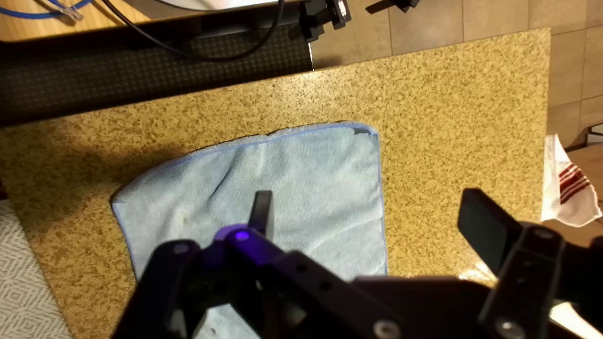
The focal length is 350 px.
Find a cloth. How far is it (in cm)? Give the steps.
Position in the image: (311, 179)
Edge pixels: (116, 217), (382, 198)
Apparent span = √((382 - 116)² + (217 - 198)²) = 267 px
Physical span ≈ 39.8 cm
Depth = focal length × physical span / apparent span = 350 × 39.8 / 267 = 52.2 cm
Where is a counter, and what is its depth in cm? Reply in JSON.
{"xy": [461, 118], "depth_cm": 58.4}
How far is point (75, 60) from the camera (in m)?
0.860
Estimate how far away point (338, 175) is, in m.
0.544
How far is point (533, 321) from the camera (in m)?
0.071
